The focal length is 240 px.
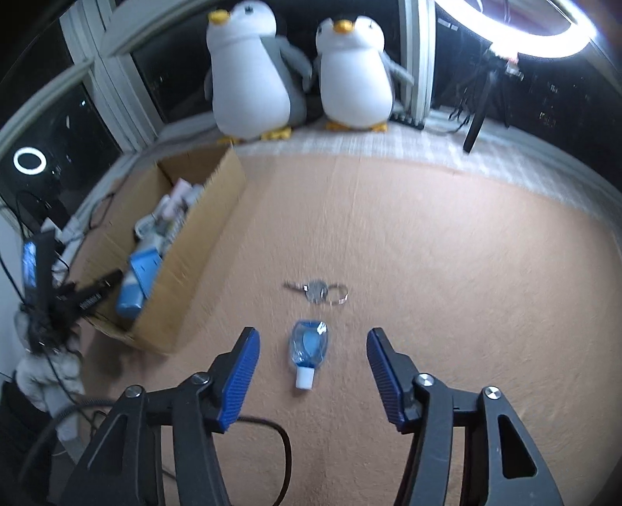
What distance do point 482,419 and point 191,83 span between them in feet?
2.33

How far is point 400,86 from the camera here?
0.34 m

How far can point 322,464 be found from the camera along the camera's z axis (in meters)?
0.14

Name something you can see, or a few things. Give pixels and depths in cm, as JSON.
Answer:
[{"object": "tripod", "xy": [483, 107], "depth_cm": 23.8}, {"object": "box", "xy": [191, 249], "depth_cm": 21.7}, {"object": "small blue sanitizer bottle", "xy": [308, 348], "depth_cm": 18.2}]

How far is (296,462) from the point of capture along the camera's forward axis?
0.486 feet

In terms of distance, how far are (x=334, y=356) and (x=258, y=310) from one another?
0.08 metres

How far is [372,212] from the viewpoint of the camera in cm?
25.7

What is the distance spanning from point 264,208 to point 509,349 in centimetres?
31.3

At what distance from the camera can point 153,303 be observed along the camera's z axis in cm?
17.1

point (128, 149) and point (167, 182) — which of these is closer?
point (167, 182)

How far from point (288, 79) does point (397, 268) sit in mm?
342

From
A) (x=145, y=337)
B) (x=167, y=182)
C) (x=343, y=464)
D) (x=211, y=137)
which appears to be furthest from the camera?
(x=211, y=137)

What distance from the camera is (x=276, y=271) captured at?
0.776 feet

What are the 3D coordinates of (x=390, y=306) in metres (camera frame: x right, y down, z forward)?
(0.070, 0.032, 0.203)

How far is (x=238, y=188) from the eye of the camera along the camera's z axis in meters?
0.29

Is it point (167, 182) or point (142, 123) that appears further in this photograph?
point (142, 123)

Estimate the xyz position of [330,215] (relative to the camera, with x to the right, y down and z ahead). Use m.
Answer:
(0.021, -0.062, 0.263)

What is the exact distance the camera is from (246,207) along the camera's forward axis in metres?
0.29
